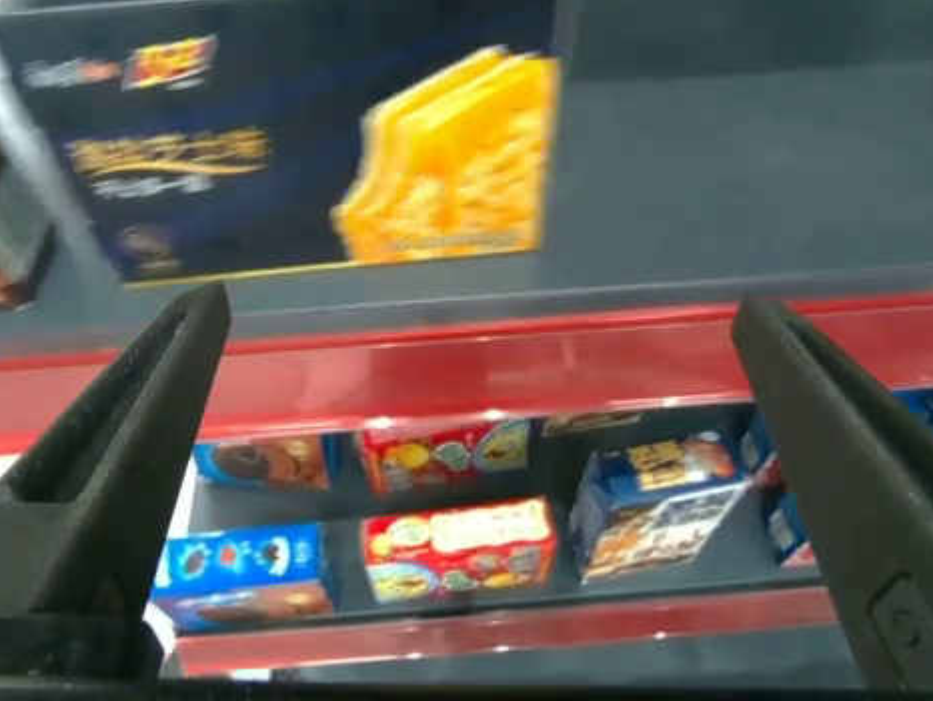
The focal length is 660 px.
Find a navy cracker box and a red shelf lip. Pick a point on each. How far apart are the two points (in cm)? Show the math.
Navy cracker box: at (297, 127), depth ≈ 19.0 cm
Red shelf lip: at (621, 359), depth ≈ 23.3 cm
Offset in the image plane ≈ 12.7 cm
Depth offset = 23.3 - 19.0 = 4.3 cm
Straight-line distance = sqrt(offset in the image plane^2 + depth offset^2) = sqrt(12.7^2 + 4.3^2) = 13.4 cm
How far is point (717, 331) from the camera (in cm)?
22.9
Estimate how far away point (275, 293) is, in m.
0.231
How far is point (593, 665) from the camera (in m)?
0.542
